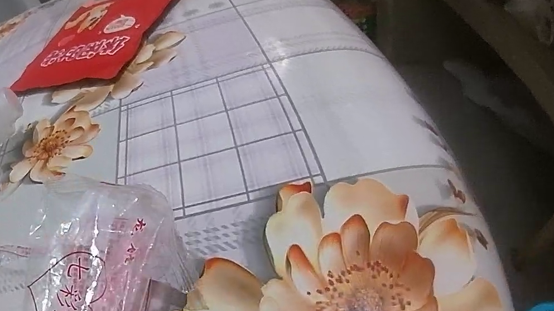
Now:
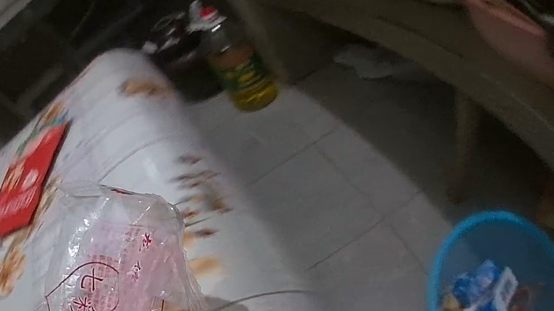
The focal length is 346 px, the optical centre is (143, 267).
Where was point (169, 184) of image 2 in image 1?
[410, 126]
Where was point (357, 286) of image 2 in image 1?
hidden
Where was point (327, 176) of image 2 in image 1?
hidden
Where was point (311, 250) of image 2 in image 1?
hidden
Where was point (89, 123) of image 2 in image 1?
out of view
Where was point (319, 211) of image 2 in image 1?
hidden
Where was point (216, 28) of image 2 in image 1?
out of view
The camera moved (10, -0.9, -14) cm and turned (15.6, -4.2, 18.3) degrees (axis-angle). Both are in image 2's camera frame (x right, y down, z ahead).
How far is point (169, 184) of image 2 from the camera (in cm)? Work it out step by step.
Same point in image 1: (410, 126)
Lens distortion: too large to triangulate
Estimated depth ≈ 27.5 cm
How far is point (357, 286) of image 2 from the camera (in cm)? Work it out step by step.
Same point in image 1: hidden, so can't triangulate
Estimated depth ≈ 57.3 cm
